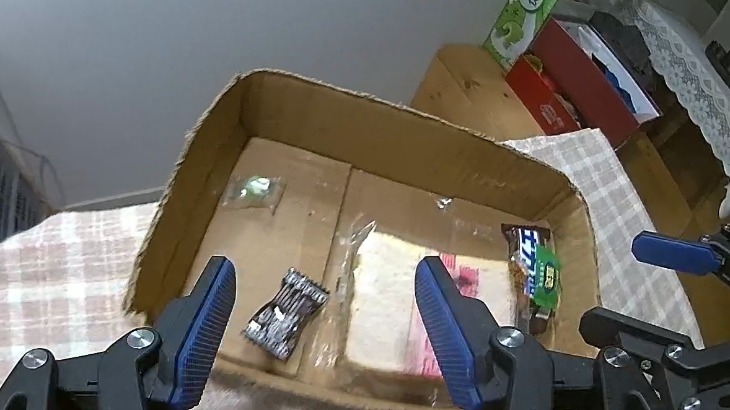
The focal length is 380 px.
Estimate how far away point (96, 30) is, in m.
0.50
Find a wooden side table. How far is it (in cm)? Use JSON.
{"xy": [464, 87], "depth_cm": 78.1}
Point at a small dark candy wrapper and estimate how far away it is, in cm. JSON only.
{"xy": [287, 310], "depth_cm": 19.6}
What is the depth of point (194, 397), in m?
0.07
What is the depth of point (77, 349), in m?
0.17
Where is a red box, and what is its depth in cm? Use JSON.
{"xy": [574, 82], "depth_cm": 66.2}
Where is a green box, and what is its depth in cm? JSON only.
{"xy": [528, 7], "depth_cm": 71.2}
